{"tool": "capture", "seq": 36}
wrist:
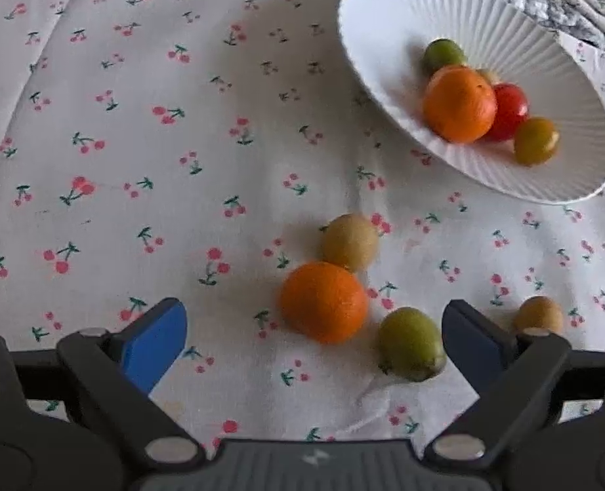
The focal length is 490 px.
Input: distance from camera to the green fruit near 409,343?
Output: 0.209 meters
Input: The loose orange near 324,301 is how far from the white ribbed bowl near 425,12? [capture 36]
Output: 0.252 meters
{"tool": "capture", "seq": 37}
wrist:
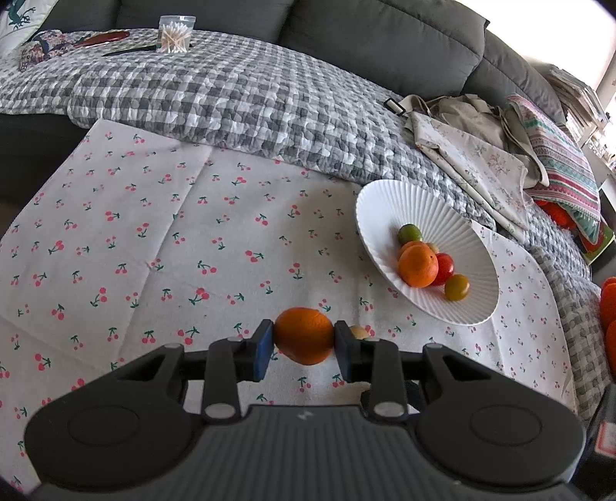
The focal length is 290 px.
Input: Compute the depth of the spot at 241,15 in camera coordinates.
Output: 0.586 meters
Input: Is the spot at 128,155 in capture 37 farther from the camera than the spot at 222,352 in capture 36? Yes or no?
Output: yes
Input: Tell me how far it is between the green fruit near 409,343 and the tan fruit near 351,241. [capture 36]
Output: 0.054 meters
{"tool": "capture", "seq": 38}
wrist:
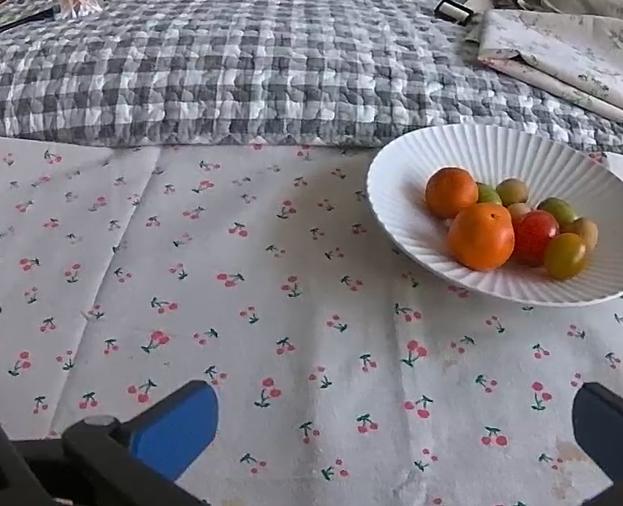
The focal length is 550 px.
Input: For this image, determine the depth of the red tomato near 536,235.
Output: 0.348 meters
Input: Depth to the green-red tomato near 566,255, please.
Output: 0.324 meters
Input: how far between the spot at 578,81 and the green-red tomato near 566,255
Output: 0.261 meters
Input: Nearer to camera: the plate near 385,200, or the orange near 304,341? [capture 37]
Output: the orange
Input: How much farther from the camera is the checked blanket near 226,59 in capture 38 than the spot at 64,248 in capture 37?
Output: 0.286 meters
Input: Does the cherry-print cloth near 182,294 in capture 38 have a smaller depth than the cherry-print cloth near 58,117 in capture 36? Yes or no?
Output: no
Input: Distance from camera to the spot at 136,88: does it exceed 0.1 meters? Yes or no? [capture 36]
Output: yes
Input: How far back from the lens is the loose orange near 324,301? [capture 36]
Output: 0.196 meters
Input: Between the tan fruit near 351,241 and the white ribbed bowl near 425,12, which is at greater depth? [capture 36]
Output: the white ribbed bowl
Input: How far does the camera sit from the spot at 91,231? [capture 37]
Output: 0.222 meters
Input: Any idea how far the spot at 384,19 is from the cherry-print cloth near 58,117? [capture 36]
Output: 0.221 meters
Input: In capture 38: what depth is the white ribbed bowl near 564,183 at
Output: 0.415 meters
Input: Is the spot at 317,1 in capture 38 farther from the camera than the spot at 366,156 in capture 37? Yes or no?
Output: yes
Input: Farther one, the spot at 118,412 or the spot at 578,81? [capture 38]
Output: the spot at 578,81
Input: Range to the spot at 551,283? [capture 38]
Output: 0.326 meters
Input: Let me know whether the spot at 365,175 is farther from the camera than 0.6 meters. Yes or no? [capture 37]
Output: no
